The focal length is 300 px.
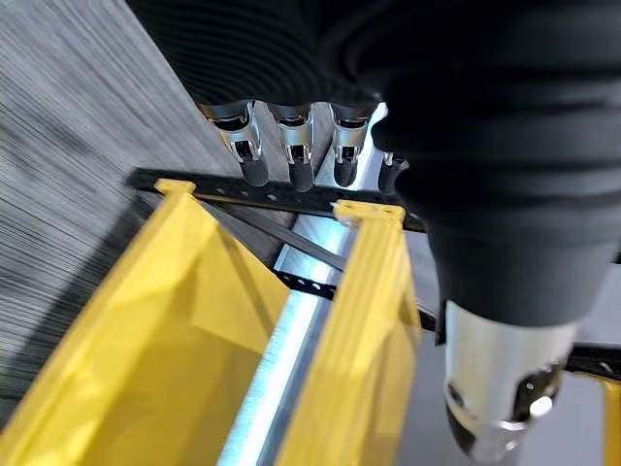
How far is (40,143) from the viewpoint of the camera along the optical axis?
17.07 inches

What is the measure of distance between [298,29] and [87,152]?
567 mm

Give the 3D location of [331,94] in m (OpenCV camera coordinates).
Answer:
(0.004, -0.043, 0.085)

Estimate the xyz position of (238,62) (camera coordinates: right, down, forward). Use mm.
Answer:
(-20, -48, 78)

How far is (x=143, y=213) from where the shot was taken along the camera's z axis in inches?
22.33

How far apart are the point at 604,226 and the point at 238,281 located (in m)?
0.591

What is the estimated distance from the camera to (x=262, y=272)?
67.1cm

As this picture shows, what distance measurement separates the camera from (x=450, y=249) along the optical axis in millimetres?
64

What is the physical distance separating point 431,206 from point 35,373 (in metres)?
0.640

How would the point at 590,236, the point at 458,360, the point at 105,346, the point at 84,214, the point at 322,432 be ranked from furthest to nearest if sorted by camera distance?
1. the point at 84,214
2. the point at 105,346
3. the point at 322,432
4. the point at 458,360
5. the point at 590,236

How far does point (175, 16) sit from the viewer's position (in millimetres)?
69

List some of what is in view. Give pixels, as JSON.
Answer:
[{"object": "black shelf post", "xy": [280, 200]}]

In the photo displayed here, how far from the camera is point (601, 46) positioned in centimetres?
3.9

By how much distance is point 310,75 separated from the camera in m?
0.076

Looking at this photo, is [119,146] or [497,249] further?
[119,146]

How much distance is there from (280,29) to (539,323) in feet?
0.263

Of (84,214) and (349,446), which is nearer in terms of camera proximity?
(349,446)

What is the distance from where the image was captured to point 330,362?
285 millimetres
